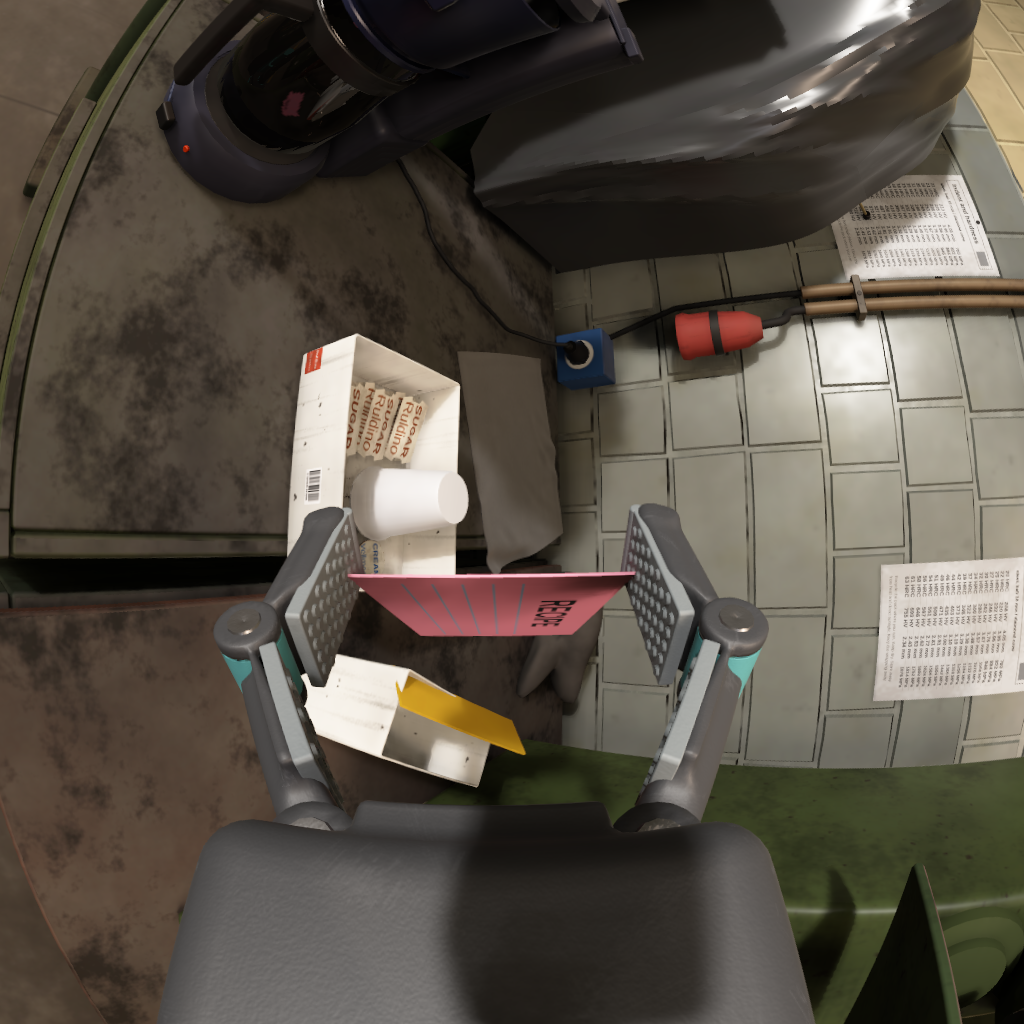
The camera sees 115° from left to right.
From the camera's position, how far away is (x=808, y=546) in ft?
2.226

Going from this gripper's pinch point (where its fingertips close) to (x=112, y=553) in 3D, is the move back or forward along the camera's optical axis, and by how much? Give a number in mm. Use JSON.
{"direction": "forward", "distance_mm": 123}

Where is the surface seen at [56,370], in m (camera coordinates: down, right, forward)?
(-0.088, -0.284, 0.220)

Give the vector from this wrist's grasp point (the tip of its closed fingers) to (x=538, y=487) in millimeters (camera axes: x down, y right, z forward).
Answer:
(-50, 47, 653)

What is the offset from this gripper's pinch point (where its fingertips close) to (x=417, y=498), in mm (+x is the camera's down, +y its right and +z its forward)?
(-24, -73, 284)

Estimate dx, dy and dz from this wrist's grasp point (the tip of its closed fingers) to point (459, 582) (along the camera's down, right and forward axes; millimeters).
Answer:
(6, -8, 0)

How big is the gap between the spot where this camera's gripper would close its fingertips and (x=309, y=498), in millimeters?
287

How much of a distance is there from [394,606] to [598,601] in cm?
6.9

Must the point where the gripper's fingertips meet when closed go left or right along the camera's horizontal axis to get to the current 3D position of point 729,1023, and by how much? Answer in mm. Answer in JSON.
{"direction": "right", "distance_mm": 26}

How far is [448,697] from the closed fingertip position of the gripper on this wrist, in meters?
0.239

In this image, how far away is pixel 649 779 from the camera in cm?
7.6

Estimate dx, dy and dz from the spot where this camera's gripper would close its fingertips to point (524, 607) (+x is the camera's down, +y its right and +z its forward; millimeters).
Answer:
(20, 10, 37)

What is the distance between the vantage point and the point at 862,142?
1.340ft

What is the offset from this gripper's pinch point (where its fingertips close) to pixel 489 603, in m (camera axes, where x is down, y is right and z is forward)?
(0.017, -0.002, 0.029)

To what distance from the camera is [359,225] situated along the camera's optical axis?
0.459 m

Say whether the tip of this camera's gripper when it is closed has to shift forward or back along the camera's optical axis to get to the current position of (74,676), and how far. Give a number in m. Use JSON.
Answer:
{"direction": "forward", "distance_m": 0.089}

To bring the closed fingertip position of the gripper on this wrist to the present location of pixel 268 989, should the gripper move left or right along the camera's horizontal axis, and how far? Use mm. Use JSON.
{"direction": "left", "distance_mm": 18}

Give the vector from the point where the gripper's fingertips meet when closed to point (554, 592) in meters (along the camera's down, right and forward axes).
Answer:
(0.011, 0.018, 0.014)

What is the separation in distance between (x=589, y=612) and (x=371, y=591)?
8.2 centimetres

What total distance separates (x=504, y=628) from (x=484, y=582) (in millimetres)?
94
